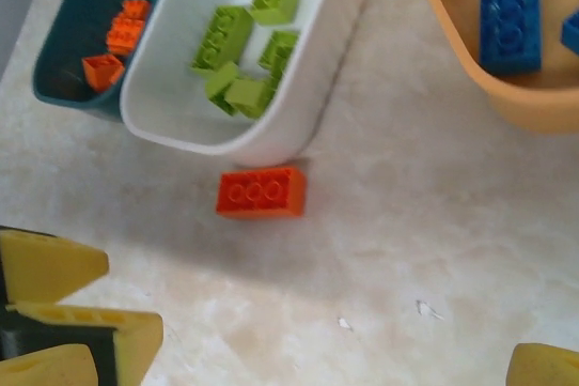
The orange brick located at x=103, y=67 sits 440 millimetres from the gripper's fingertips.
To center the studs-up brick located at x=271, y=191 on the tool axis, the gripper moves 19 millimetres to the left and 48 millimetres down.
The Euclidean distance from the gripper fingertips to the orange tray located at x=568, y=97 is 167 millimetres.
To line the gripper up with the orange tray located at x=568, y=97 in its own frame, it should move 117 millimetres to the right and 36 millimetres up.
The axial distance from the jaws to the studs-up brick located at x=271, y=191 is 205 millimetres.
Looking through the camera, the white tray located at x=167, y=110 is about 368 millimetres away.
